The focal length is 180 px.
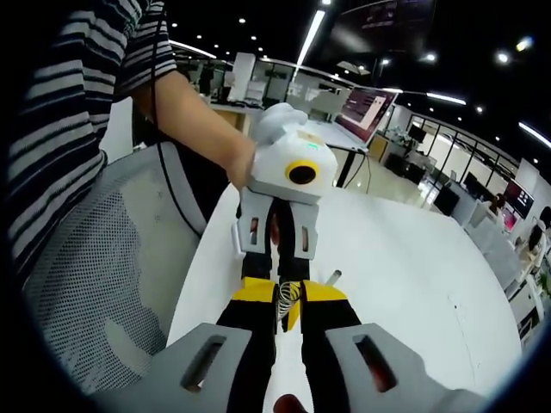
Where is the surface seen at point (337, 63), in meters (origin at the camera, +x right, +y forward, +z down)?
(1.653, 4.135, -4.278)

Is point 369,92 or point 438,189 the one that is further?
point 438,189

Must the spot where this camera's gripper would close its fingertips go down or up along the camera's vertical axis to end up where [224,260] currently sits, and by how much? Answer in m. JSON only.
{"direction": "down", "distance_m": 0.031}

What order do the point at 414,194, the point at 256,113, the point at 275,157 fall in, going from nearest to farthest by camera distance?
the point at 275,157 → the point at 256,113 → the point at 414,194

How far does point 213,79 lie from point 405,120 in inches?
244.56

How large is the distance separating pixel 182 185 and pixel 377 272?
0.412m

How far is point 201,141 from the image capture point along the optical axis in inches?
8.81

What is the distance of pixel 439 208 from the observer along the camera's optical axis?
10.605 feet

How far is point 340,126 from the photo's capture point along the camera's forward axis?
0.748 metres

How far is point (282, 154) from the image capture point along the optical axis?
144mm

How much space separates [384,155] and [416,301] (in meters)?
5.062

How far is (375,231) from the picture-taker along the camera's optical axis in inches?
18.03

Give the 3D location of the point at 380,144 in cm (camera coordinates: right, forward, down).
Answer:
(268.5, 437.6, -167.3)

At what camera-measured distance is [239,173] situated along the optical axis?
0.215m

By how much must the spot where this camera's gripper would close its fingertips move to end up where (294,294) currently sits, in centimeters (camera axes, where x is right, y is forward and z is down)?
(0.5, 1.6, 1.5)

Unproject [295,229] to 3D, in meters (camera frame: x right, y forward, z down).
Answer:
(0.012, 0.175, 0.024)

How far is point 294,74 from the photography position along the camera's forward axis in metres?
4.546

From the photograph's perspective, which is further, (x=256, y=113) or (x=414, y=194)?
(x=414, y=194)

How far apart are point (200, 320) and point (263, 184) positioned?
0.194m

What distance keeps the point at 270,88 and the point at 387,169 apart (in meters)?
4.181

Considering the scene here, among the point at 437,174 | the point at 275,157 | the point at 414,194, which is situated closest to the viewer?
the point at 275,157

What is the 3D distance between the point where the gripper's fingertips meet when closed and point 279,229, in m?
0.079

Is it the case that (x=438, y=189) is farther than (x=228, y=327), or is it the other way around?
(x=438, y=189)

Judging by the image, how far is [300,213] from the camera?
0.184m

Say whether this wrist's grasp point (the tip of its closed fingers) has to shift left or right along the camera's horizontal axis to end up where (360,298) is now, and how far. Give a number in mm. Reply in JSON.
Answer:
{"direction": "right", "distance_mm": 130}

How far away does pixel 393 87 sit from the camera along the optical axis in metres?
4.111

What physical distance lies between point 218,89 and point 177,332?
5777mm
